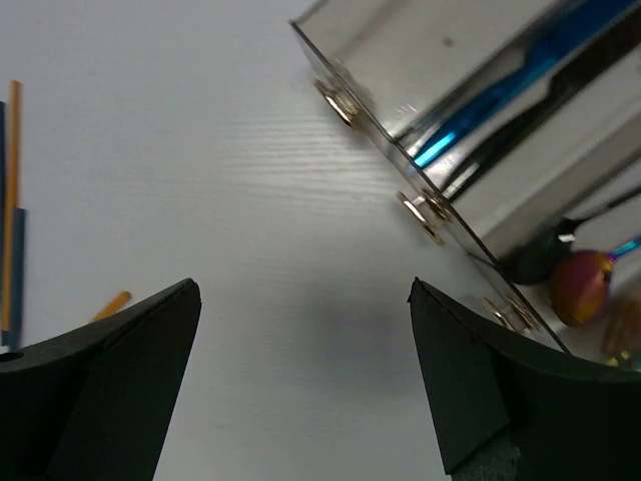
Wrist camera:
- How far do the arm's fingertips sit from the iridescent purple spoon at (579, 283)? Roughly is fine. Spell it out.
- One hundred seventy-two millimetres.
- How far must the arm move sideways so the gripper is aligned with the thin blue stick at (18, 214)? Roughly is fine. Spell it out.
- Left two hundred twenty-two millimetres.
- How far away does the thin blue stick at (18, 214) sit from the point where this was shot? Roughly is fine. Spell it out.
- Two hundred ninety-two millimetres.
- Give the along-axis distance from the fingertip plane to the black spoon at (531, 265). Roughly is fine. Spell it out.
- Fifty-eight millimetres.
